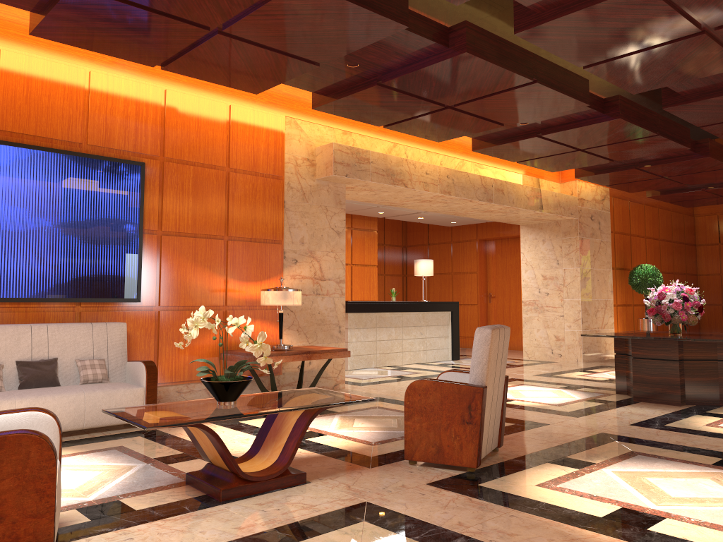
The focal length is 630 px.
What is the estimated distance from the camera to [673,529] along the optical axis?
3.12 meters

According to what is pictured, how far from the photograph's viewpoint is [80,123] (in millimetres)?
6157

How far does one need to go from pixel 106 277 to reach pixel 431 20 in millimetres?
3928

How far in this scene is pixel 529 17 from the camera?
4.95 m

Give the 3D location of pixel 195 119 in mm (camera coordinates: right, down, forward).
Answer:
(-1857, -1418, 7016)

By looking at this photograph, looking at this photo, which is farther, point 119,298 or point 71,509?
point 119,298

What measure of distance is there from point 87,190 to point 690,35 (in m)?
5.59

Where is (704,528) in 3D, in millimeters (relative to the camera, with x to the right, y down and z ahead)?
(1711, 1413, 3124)

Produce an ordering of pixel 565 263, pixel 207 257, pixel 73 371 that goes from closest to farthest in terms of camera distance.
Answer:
pixel 73 371 → pixel 207 257 → pixel 565 263

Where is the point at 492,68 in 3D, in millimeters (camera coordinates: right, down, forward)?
(1211, -1639, 5785)

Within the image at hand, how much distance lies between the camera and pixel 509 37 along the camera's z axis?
720cm

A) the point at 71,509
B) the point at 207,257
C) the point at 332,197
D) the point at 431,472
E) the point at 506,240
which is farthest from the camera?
the point at 506,240

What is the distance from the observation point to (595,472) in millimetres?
4164

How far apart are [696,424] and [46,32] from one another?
6.60m

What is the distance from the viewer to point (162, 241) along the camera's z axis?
6656 millimetres

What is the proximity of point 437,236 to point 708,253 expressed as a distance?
7.28 meters

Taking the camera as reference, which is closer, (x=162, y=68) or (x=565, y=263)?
(x=162, y=68)

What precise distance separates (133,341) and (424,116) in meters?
4.03

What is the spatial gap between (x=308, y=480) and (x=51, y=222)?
3.63 meters

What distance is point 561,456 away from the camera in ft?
15.1

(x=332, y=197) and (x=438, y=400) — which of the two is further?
(x=332, y=197)

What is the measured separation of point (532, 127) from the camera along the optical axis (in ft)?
26.4

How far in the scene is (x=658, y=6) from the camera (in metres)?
4.57
